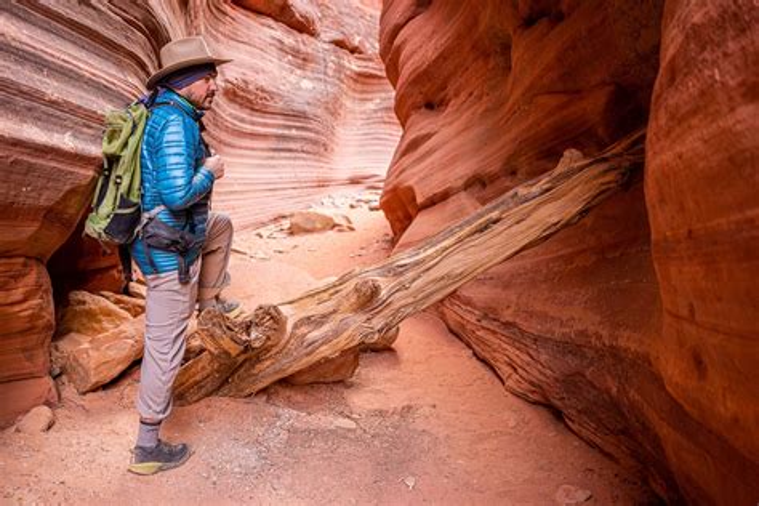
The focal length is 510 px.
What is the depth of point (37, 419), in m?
3.160
